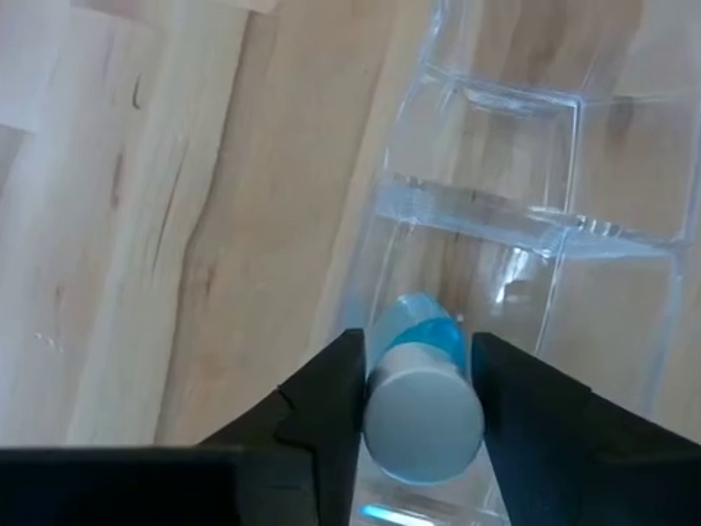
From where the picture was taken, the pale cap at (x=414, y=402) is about 9.0 cm away.
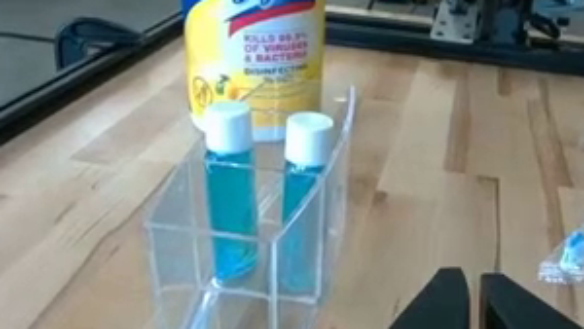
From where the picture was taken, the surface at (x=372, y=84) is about 63.9 cm away.
